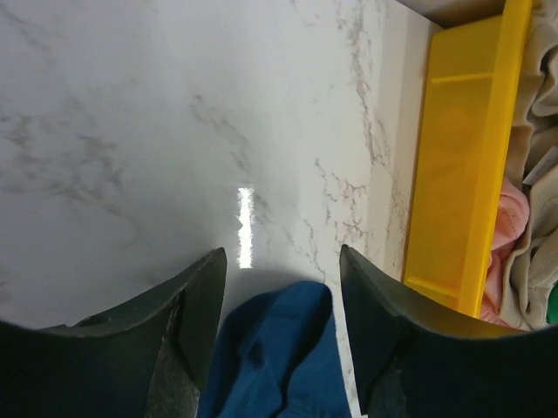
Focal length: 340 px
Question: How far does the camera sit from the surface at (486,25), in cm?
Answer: 21.0

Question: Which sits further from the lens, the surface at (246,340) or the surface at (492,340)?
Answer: surface at (246,340)

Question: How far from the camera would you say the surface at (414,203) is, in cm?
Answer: 26.3

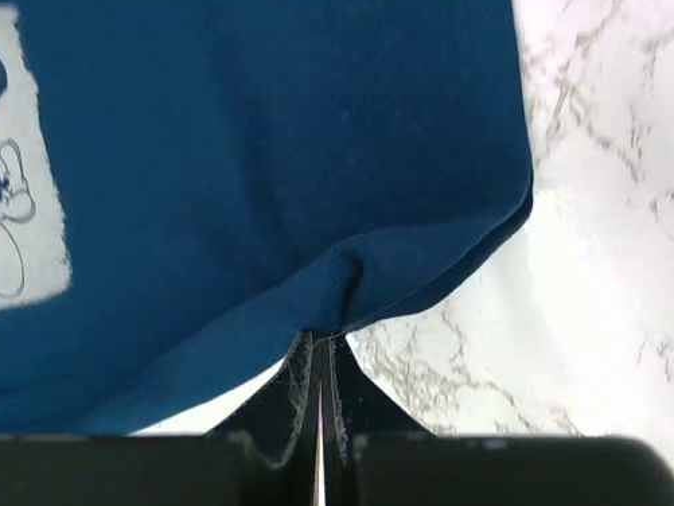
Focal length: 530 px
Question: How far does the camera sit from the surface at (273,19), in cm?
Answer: 26.1

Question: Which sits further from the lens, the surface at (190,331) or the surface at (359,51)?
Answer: surface at (190,331)

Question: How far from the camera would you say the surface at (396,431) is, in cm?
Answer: 7.8

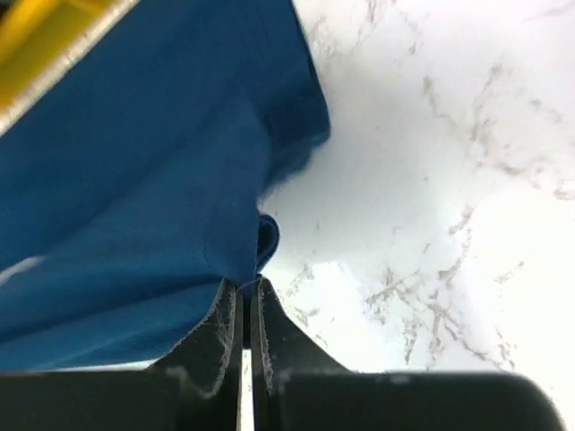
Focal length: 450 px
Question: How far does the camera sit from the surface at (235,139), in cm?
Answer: 25.8

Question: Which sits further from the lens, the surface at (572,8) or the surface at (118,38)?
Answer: surface at (118,38)

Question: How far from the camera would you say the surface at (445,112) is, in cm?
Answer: 23.6

